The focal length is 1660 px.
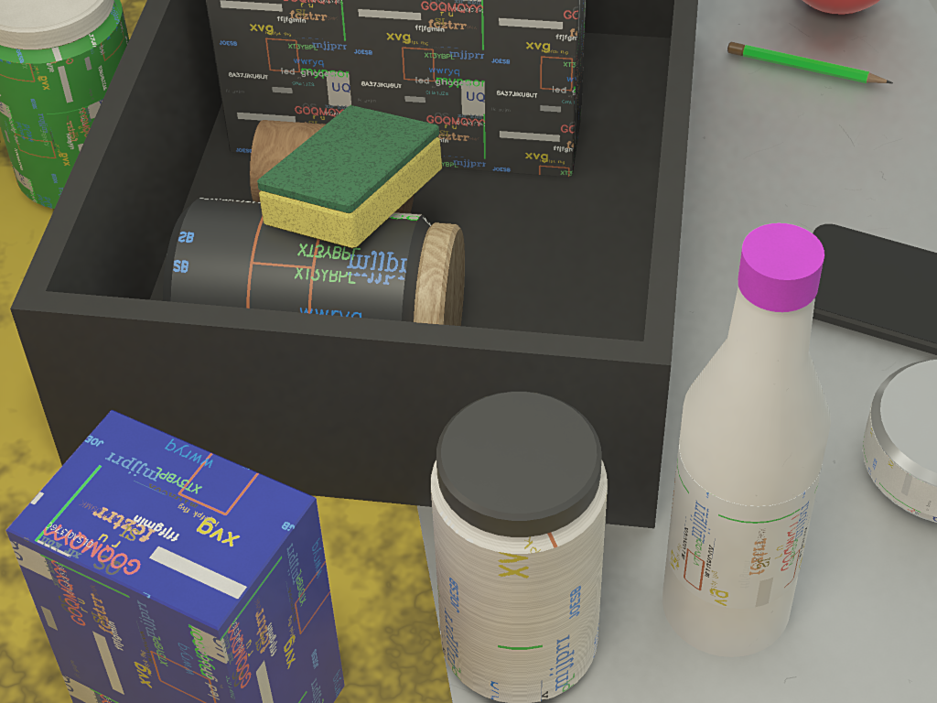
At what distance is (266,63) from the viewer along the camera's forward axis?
3.113 feet

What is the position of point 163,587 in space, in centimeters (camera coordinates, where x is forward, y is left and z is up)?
(62.5, 11.5, -8.9)

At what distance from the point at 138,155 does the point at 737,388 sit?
0.383 metres

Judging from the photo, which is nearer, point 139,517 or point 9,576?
point 139,517

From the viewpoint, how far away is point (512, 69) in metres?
0.928

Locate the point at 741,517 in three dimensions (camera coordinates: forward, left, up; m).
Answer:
(0.684, -0.113, -0.068)

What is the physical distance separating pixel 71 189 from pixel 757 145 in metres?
0.417

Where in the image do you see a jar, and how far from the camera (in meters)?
(519, 545), 0.656 meters

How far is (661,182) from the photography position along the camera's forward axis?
0.802m

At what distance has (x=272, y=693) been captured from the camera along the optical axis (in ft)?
2.236

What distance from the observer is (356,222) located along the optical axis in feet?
2.621

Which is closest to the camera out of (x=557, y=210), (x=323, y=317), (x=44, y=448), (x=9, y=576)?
(x=323, y=317)

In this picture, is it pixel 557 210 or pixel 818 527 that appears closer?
pixel 818 527

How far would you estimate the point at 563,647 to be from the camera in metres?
0.717

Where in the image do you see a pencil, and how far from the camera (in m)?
(804,63), 1.043 m

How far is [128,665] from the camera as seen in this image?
0.680 m

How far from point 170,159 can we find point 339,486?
0.235 m

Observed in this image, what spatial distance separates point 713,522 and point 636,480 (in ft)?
0.313

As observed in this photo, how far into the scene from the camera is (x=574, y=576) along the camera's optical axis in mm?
681
